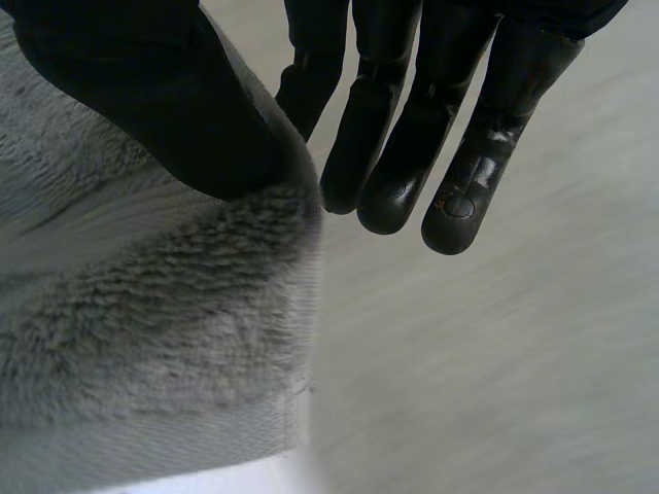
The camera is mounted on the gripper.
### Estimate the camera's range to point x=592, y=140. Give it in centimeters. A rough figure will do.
49 cm.

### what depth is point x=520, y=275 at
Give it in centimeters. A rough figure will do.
50 cm.

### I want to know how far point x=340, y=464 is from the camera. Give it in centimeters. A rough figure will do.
56 cm.

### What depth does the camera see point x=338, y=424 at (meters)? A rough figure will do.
0.56 m.

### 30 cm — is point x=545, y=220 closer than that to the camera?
Nope.

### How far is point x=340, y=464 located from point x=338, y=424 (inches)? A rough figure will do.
2 in.

